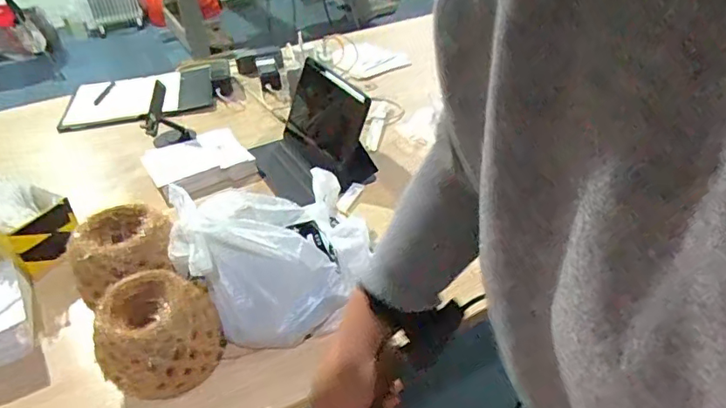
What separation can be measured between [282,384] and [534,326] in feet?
1.41

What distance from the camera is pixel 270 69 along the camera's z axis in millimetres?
1455

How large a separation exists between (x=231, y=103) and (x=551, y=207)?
48.99 inches

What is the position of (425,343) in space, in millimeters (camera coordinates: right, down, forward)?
(62, 138, 517)

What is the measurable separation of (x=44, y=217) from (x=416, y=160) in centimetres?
68.5

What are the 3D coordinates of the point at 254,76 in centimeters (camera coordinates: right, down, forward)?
(-32.2, -37.8, 155.2)

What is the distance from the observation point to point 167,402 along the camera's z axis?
658 mm

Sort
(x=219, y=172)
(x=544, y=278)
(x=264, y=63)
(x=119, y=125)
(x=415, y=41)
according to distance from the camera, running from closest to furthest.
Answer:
(x=544, y=278) → (x=219, y=172) → (x=119, y=125) → (x=264, y=63) → (x=415, y=41)

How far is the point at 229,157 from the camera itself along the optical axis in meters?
1.14

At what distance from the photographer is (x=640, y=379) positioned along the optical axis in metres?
0.23

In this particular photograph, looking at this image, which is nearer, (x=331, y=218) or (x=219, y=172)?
(x=331, y=218)

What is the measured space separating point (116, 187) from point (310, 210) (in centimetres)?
60.3

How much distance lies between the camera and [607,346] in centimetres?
23.9

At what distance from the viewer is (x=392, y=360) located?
512mm

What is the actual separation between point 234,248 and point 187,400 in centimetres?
20.0

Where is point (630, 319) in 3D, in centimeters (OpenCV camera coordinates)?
(11.6, 5.0, 22.7)

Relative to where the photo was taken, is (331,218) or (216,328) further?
(331,218)

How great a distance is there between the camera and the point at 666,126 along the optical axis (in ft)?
0.64

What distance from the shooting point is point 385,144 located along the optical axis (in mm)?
1139

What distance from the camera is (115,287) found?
0.65 m

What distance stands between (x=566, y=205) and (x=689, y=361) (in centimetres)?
8.4

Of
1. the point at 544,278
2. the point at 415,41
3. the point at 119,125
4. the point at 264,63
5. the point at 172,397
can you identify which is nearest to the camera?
the point at 544,278

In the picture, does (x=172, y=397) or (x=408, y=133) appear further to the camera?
(x=408, y=133)
